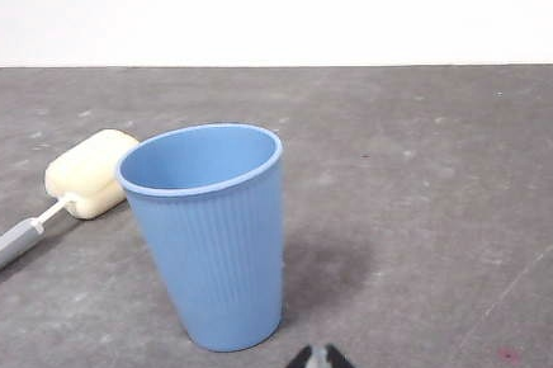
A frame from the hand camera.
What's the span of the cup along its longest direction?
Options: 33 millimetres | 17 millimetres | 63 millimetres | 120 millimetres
120 millimetres

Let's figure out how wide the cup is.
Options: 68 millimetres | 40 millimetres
68 millimetres

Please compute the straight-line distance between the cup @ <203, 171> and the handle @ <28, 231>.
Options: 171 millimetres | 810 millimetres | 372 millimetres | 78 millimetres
171 millimetres

